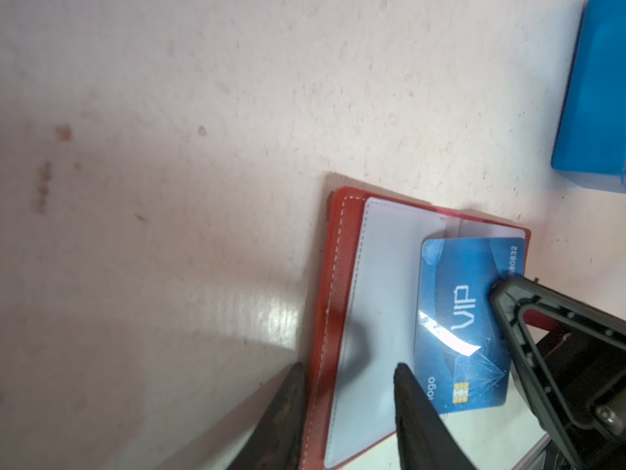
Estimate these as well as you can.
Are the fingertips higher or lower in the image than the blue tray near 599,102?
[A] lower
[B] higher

A

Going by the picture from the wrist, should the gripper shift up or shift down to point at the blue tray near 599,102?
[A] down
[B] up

B

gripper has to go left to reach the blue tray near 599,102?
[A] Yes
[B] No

B

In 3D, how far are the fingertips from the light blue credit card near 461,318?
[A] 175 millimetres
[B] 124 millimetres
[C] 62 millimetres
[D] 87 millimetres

C

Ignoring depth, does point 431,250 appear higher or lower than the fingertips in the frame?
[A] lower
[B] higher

B

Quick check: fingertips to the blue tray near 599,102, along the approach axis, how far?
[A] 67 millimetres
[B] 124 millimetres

B

